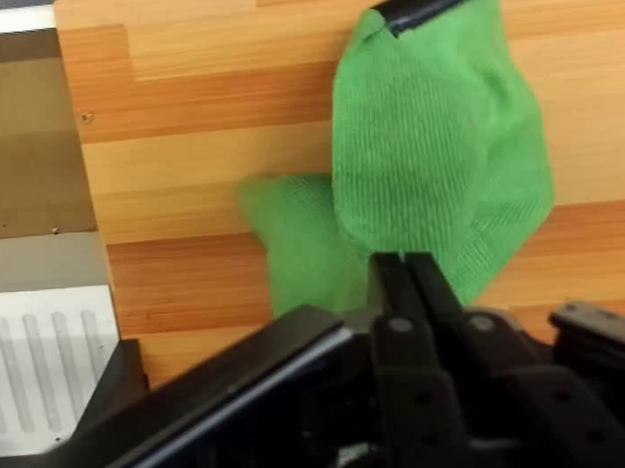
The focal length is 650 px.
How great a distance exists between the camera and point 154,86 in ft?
1.099

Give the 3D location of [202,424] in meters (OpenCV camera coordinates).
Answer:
(-0.016, 0.028, 0.097)

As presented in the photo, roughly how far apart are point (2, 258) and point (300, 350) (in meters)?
0.397

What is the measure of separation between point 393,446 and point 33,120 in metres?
0.428

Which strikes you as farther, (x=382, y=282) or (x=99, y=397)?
(x=99, y=397)

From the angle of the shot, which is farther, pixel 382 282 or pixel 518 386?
pixel 382 282

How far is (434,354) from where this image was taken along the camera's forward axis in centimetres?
11.5

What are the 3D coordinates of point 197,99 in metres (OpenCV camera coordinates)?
(-0.060, -0.070, 0.335)

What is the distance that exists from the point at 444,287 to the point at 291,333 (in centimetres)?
4.3

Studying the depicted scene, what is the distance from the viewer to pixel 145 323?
38.4cm

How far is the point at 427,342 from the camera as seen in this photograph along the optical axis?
0.120m

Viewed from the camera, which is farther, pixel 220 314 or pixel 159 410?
pixel 220 314

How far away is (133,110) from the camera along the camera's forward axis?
0.340 m

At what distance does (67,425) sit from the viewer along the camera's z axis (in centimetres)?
43.3

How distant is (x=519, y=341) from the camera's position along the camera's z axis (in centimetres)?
12.2

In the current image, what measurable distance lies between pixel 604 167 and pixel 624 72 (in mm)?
48

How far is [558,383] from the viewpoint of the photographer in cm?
10.1
